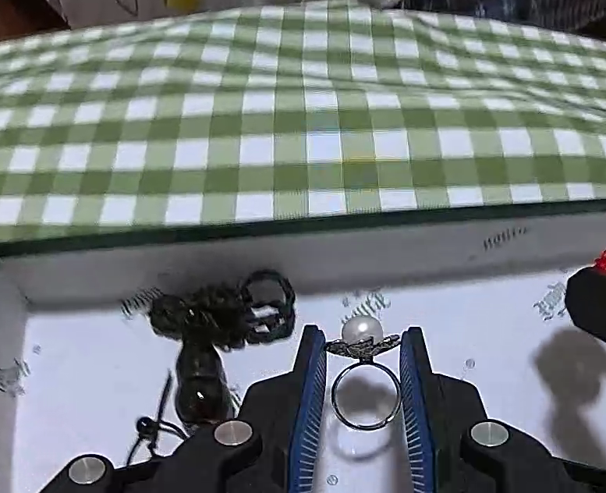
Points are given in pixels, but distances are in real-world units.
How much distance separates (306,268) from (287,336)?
0.91 inches

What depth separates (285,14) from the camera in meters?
0.289

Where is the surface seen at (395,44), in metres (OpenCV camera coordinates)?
(0.056, -0.126, 0.278)

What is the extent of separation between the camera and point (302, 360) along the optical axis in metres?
0.108

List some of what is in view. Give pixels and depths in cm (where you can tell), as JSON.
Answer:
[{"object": "silver pearl ring", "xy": [363, 394]}, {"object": "green checked cloth", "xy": [284, 126], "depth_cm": 20.7}, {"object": "black cord necklace", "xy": [217, 318]}]

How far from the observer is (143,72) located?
0.237 meters

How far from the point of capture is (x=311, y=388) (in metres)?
0.097

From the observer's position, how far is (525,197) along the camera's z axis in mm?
191

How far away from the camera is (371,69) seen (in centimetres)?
26.5

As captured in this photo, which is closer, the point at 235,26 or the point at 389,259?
the point at 389,259

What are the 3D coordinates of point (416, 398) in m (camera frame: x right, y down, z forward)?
(0.023, 0.031, 0.093)

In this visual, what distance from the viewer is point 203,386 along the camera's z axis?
0.445 feet

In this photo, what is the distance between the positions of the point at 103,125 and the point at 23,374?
121mm

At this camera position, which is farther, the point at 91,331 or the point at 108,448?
the point at 91,331

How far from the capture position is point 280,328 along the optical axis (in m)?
0.156

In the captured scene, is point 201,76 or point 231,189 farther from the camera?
point 201,76

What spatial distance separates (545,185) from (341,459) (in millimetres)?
144

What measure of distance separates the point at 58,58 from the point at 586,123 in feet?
1.098
